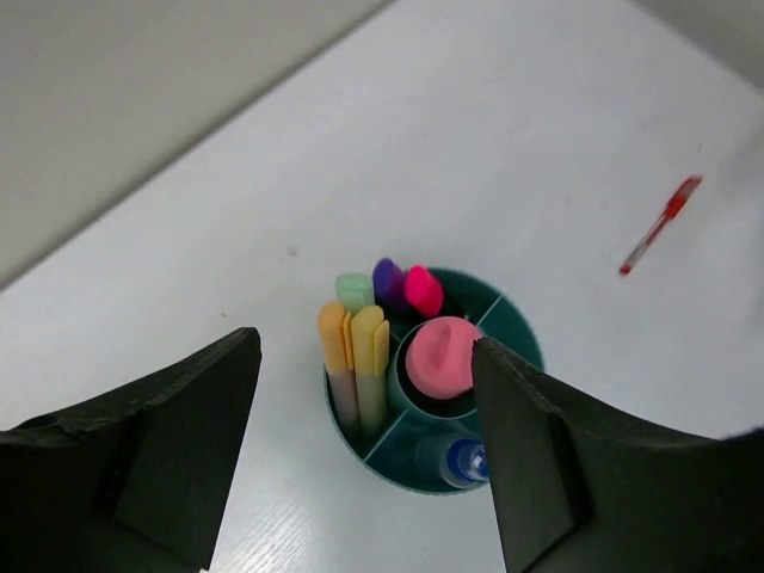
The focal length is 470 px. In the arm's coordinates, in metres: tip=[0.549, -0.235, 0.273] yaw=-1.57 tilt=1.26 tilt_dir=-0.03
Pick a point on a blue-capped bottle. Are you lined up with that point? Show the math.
Blue-capped bottle: at (451, 458)
Where the gripper would land if lowered vertically: (351, 408)
Error right in the picture ≈ 0.057 m
Error up in the picture ≈ -0.031 m
Picture right, in the arm's axes = (cos(yaw), sin(yaw)) = (cos(-1.57), sin(-1.57)) = (0.001, -1.000)
Picture up, in the arm's axes = (-sin(yaw), cos(yaw)) = (1.000, 0.001)
Move = error right × picture right + error up × picture up = 0.057 × (0.001, -1.000) + (-0.031) × (1.000, 0.001) = (-0.031, -0.057) m
New position = tip + move = (0.549, -0.235) + (-0.031, -0.057) = (0.518, -0.292) m
Length of the move = √((-0.031)² + (-0.057)²) = 0.065 m
Lined up (within 0.02 m)? 0.065 ≥ 0.02, so no
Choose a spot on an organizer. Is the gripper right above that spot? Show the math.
Organizer: at (388, 454)
Where the gripper would land if lowered vertically: (351, 408)
Error right in the picture ≈ 0.025 m
Error up in the picture ≈ -0.027 m
Picture right, in the arm's axes = (cos(yaw), sin(yaw)) = (cos(-1.57), sin(-1.57)) = (0.001, -1.000)
Picture up, in the arm's axes = (-sin(yaw), cos(yaw)) = (1.000, 0.001)
Move = error right × picture right + error up × picture up = 0.025 × (0.001, -1.000) + (-0.027) × (1.000, 0.001) = (-0.027, -0.025) m
New position = tip + move = (0.549, -0.235) + (-0.027, -0.025) = (0.522, -0.260) m
Length of the move = √((-0.027)² + (-0.025)²) = 0.037 m
Lined up (within 0.02 m)? 0.037 ≥ 0.02, so no
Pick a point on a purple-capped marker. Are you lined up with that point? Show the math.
Purple-capped marker: at (388, 279)
Where the gripper would land if lowered vertically: (351, 408)
Error right in the picture ≈ 0.021 m
Error up in the picture ≈ 0.077 m
Picture right, in the arm's axes = (cos(yaw), sin(yaw)) = (cos(-1.57), sin(-1.57)) = (0.001, -1.000)
Picture up, in the arm's axes = (-sin(yaw), cos(yaw)) = (1.000, 0.001)
Move = error right × picture right + error up × picture up = 0.021 × (0.001, -1.000) + 0.077 × (1.000, 0.001) = (0.077, -0.021) m
New position = tip + move = (0.549, -0.235) + (0.077, -0.021) = (0.626, -0.256) m
Length of the move = √(0.077² + (-0.021)²) = 0.080 m
Lined up (within 0.02 m)? 0.080 ≥ 0.02, so no
